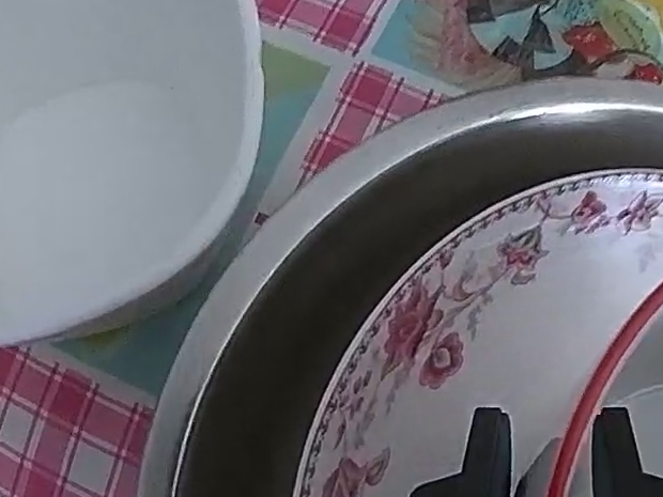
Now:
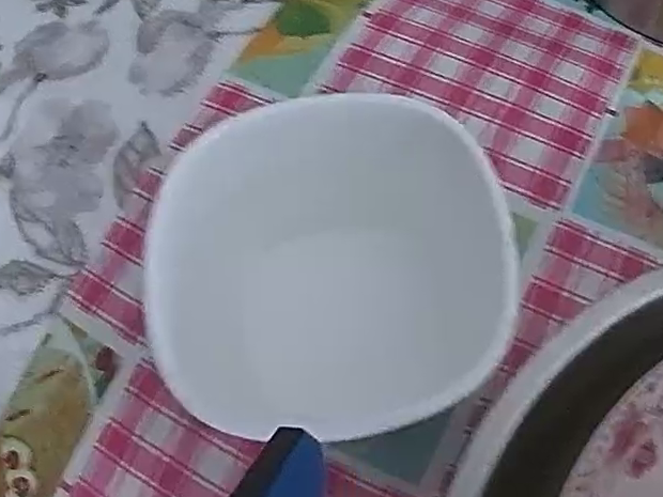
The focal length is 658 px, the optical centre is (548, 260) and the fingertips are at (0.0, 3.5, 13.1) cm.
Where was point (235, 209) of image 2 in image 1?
out of view
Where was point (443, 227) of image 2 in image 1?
[195, 64]
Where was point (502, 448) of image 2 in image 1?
[227, 344]
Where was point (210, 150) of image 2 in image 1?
out of view
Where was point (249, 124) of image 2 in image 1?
out of view
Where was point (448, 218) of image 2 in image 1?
[198, 50]
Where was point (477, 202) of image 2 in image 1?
[224, 23]
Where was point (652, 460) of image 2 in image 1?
[455, 363]
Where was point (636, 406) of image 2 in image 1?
[425, 287]
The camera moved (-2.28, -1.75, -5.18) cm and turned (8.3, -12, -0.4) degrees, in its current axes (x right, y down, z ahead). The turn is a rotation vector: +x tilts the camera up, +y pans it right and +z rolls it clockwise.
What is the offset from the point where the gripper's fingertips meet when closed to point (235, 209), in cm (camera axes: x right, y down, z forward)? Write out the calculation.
Same point in image 1: out of view, so can't triangulate
Depth ≈ 20.8 cm
Right of the camera ≈ -10.8 cm
Down from the camera ≈ -1.8 cm
From the fingertips = (right, down, depth) − fingertips = (-10.8, -1.8, 20.8) − (0.0, 3.5, 13.1) = (-10.8, -5.3, 7.7) cm
Between the fingers? no
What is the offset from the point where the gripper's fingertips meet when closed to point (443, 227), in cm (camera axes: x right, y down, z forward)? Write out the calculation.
Same point in image 1: (195, 64)
Lens distortion: too large to triangulate
Depth ≈ 22.5 cm
Right of the camera = (x − centre x) × depth / focal length = (443 − 548) × 22.5 / 658 = -3.6 cm
Down from the camera = (y − centre y) × depth / focal length = (227 − 260) × 22.5 / 658 = -1.1 cm
From the fingertips = (right, down, depth) − fingertips = (-3.6, -1.1, 22.5) − (0.0, 3.5, 13.1) = (-3.6, -4.6, 9.4) cm
Between the fingers? no
